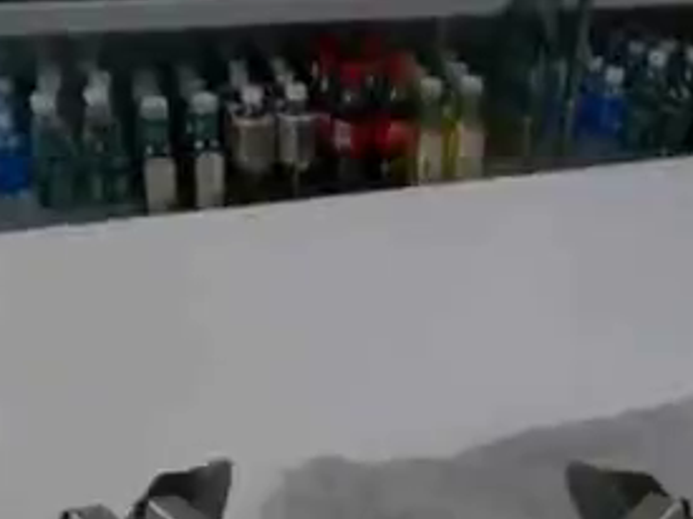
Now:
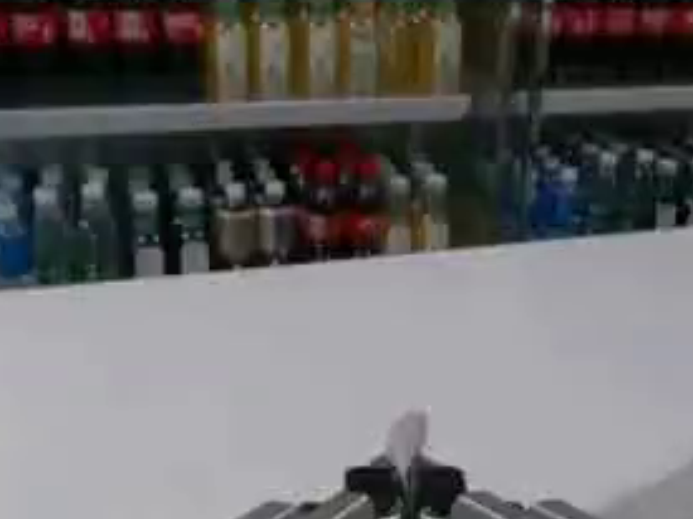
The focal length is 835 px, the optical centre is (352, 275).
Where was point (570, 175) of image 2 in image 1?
[616, 76]
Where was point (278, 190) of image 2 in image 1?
[299, 94]
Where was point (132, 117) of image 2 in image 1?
[137, 11]
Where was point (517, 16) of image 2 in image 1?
out of view
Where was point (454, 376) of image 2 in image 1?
[597, 339]
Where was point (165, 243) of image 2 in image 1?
[176, 154]
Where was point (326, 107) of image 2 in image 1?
out of view
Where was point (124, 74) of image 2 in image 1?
out of view
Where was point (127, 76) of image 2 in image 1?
out of view
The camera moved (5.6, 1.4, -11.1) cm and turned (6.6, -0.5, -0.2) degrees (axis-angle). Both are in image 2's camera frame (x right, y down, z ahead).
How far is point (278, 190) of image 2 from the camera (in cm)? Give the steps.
Match in image 1: (299, 94)
Lens distortion: small
With the camera's turn undone = (299, 94) rotated by (-6.6, 0.5, 0.2) degrees = (308, 193)
Shift in x = 308 - 278 = 30 px
Pixels from centre = 308 - 352 = -44 px
Depth = (focal length * move right - pixels from centre * move ahead) / shift = (835 * 5.6 - (-44) * (-11.1)) / 30 = (4676 - 488.4) / 30 = 4187.6 / 30 = 139.6 cm
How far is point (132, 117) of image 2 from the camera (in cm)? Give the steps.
Match in image 1: (137, 11)
Lens distortion: small
With the camera's turn undone = (137, 11) rotated by (-6.6, 0.5, 0.2) degrees = (152, 113)
Shift in x = 152 - 132 = 20 px
Pixels from centre = 152 - 352 = -200 px
Depth = (focal length * move right - pixels from centre * move ahead) / shift = (835 * 5.6 - (-200) * (-11.1)) / 20 = (4676 - 2220) / 20 = 2456 / 20 = 122.8 cm
